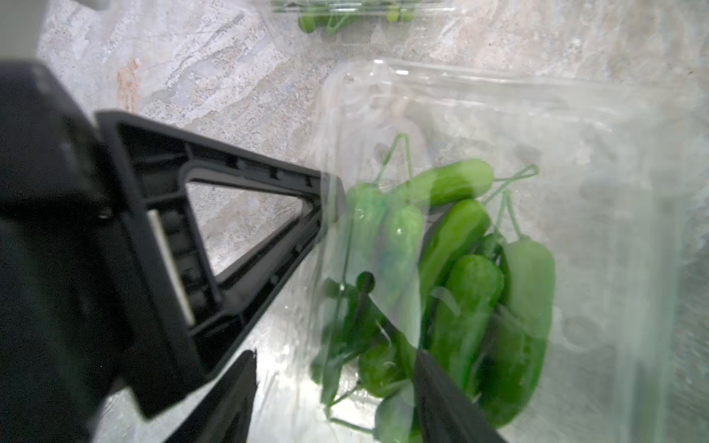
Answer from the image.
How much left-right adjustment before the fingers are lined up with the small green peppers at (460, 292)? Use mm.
Right by 55 millimeters.

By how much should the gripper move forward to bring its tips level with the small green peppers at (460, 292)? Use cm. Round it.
3 centimeters.

